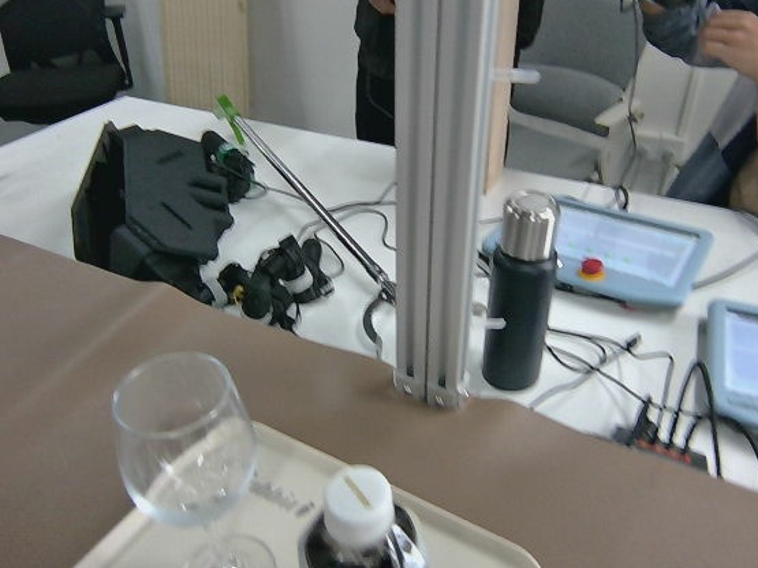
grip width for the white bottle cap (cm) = 3.8
